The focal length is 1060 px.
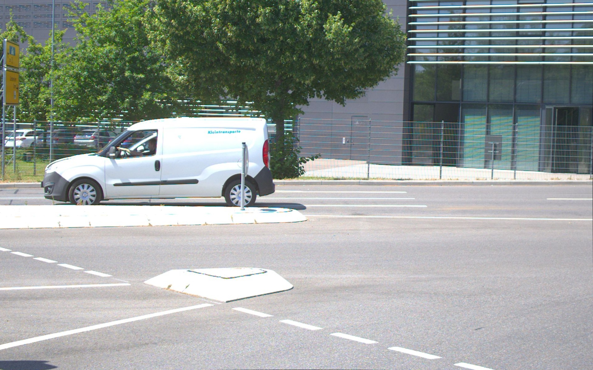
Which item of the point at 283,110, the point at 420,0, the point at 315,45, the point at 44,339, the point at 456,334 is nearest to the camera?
the point at 44,339

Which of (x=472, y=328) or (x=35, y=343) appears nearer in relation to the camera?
(x=35, y=343)

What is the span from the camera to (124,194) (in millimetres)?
21078

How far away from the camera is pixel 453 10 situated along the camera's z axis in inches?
2145

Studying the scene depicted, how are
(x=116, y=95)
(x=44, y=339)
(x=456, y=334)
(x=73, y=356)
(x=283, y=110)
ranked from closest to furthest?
(x=73, y=356)
(x=44, y=339)
(x=456, y=334)
(x=283, y=110)
(x=116, y=95)

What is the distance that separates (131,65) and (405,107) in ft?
65.2

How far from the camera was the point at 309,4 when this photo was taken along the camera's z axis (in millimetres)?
28679

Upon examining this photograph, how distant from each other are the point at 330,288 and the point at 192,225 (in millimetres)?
6876

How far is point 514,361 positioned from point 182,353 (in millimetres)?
2561

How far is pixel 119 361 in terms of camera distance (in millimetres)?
7834

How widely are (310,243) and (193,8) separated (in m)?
14.5

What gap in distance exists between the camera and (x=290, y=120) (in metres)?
31.3

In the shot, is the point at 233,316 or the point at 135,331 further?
the point at 233,316

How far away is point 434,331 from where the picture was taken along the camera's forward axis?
944 centimetres

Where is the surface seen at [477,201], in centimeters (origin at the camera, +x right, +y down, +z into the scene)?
(412, 45, 2375)

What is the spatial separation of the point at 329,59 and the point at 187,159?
900cm

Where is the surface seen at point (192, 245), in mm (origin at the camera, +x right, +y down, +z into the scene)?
(-1505, 944, 15619)

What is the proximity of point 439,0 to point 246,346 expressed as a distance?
47630mm

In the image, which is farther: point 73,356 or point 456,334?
point 456,334

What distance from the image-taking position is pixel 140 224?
17966 mm

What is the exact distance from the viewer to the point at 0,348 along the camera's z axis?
8233mm

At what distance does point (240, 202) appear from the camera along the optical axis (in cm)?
2116

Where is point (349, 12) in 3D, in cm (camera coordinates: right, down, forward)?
(157, -479, 3021)
